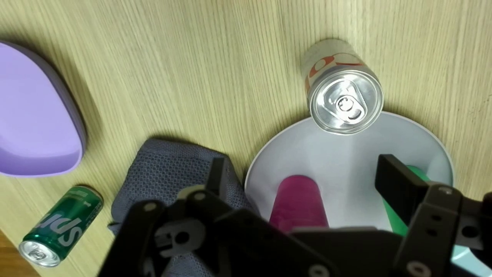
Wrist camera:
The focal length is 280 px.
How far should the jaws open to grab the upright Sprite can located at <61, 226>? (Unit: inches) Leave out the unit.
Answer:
2.2
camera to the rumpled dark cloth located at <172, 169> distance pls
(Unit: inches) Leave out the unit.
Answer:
14.8
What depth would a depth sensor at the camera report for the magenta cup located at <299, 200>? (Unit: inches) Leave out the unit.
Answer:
13.1
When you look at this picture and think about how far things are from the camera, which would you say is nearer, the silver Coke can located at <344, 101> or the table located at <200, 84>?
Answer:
silver Coke can
